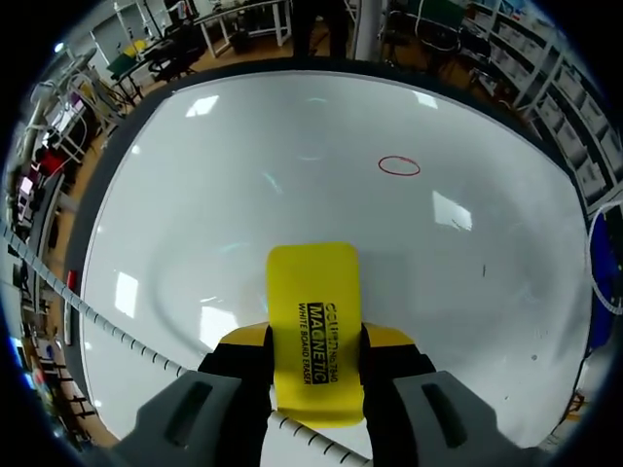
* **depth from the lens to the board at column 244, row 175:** 15.8cm
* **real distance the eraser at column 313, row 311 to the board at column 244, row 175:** 12.3cm
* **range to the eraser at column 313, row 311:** 9.3cm
